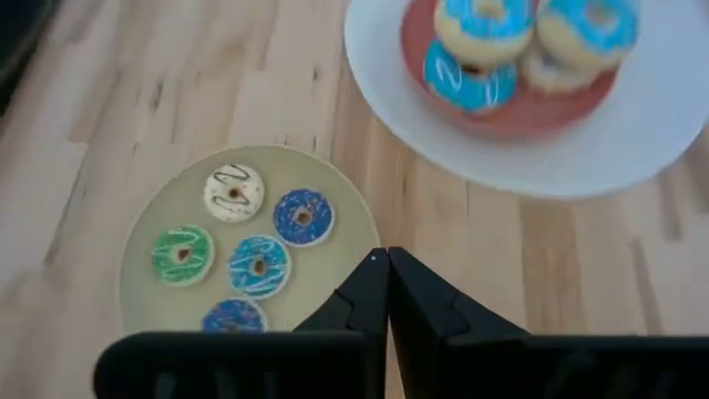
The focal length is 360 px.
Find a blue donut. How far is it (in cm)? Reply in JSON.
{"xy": [476, 93], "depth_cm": 30.0}
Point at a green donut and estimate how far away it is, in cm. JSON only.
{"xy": [183, 249], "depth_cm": 27.8}
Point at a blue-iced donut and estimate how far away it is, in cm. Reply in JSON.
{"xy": [259, 261], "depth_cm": 27.3}
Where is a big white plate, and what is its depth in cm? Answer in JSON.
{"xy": [640, 128], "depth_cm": 32.4}
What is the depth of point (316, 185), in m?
0.30
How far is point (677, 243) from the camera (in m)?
0.29
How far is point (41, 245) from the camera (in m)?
0.30
